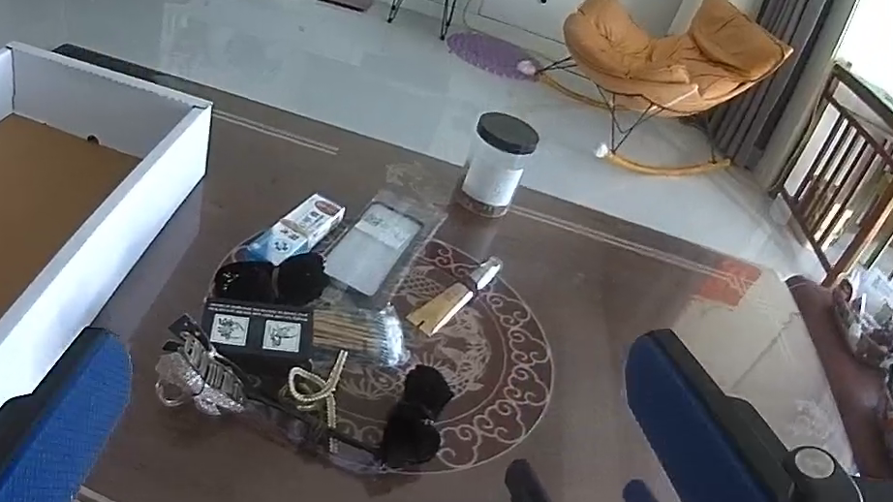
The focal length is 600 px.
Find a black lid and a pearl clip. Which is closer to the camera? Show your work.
Black lid: pixel (508, 134), depth ~ 77.0 cm
Pearl clip: pixel (319, 383), depth ~ 50.6 cm
Compare the depths: 50.6 < 77.0
Answer: pearl clip
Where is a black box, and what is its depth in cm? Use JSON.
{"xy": [261, 327], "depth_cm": 51.0}
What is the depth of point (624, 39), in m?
2.17
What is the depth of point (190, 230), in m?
0.65
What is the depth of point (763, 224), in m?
2.26
